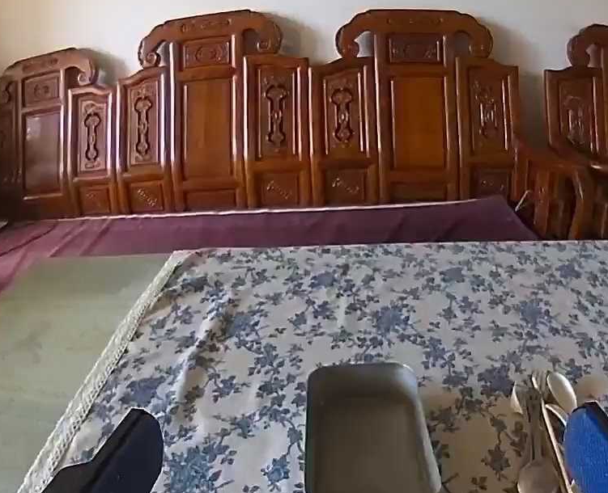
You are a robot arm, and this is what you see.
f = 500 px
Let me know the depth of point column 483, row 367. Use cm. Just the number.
62.0
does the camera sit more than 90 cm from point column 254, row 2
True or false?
True
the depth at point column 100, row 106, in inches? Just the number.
67.3
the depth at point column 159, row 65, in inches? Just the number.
65.0
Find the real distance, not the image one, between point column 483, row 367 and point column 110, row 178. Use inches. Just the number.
60.3
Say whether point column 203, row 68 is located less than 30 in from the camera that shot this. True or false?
False
